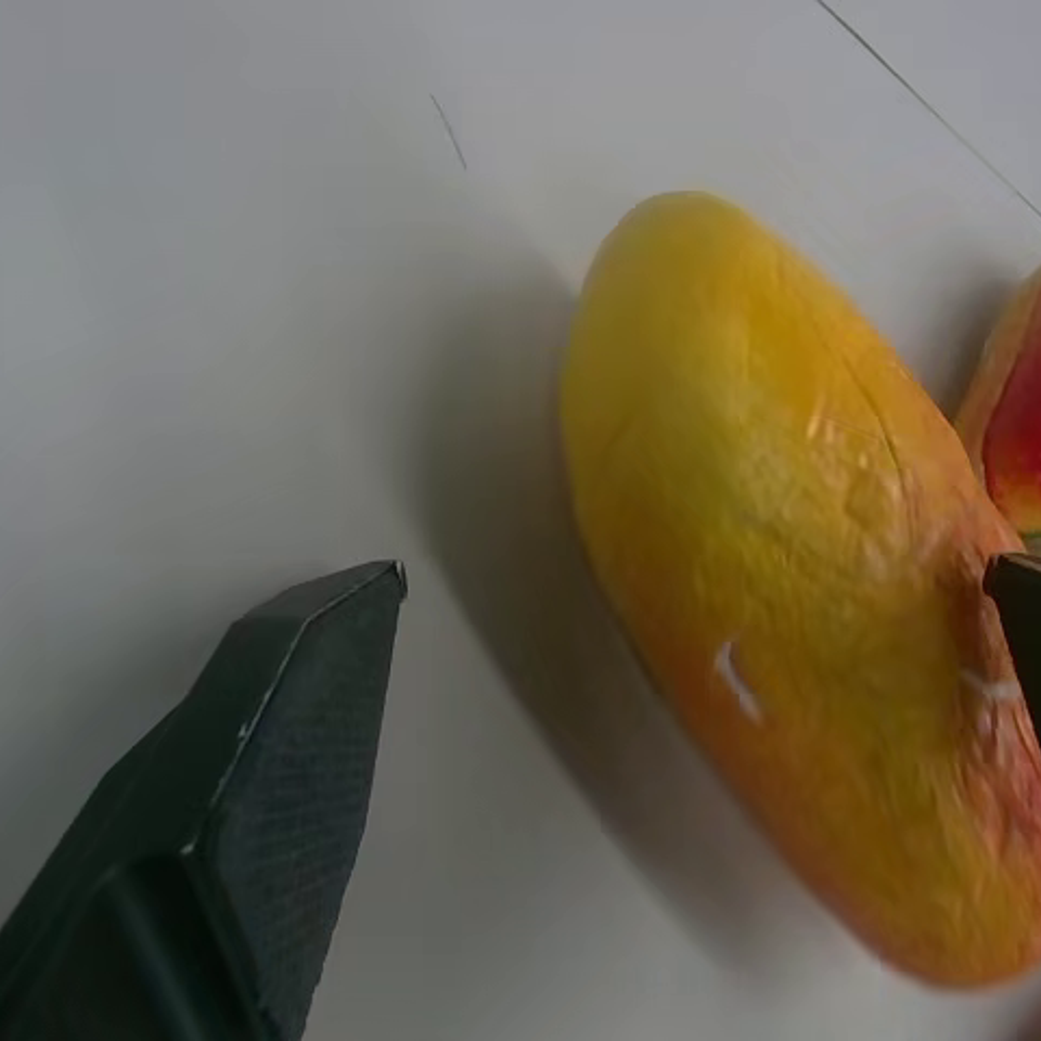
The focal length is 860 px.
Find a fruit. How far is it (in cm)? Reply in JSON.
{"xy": [818, 564], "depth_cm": 8.9}
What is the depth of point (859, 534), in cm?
9.2
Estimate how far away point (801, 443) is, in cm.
9.3
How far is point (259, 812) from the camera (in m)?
0.06
